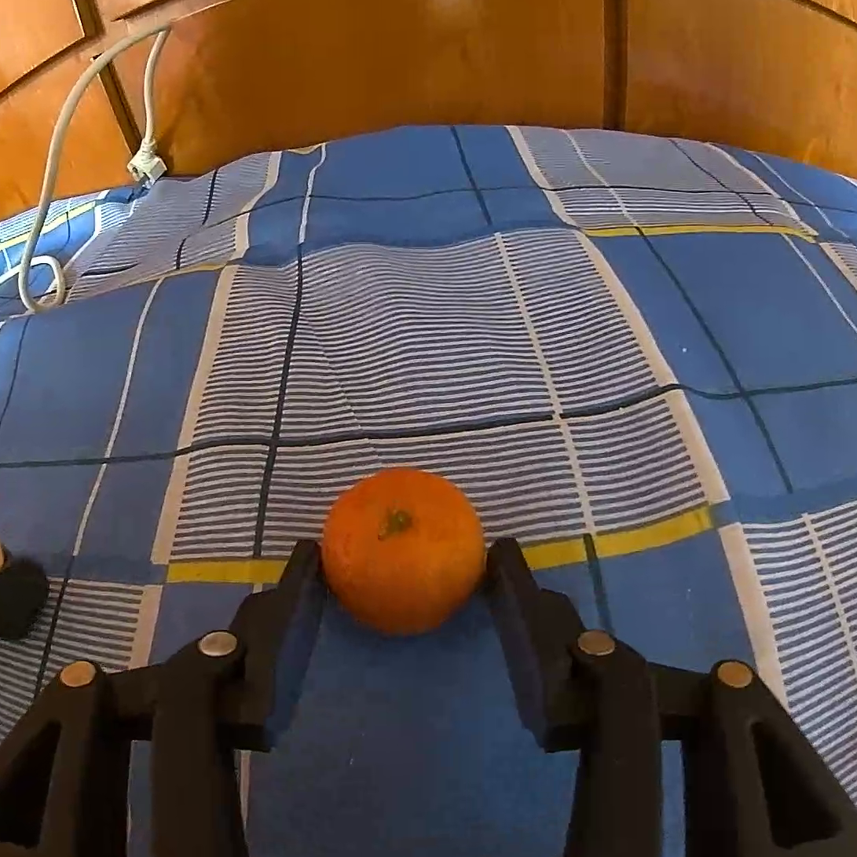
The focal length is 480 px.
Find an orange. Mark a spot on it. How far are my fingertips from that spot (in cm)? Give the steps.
Where the fingertips would meet: at (409, 556), depth ≈ 12.9 cm
Orange: at (404, 551), depth ≈ 10.2 cm
Forward = object depth - fingertip depth = 10.2 - 12.9 = -2.7 cm
Right of the fingertips ≈ -0.1 cm
Down from the fingertips ≈ -0.9 cm
Straight-line distance = √(forward² + right² + down²) = √((-2.7)² + (-0.1)² + (-0.9)²) = 2.8 cm
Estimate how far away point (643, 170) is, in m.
0.252
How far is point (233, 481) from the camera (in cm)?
15.2
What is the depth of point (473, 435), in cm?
15.1
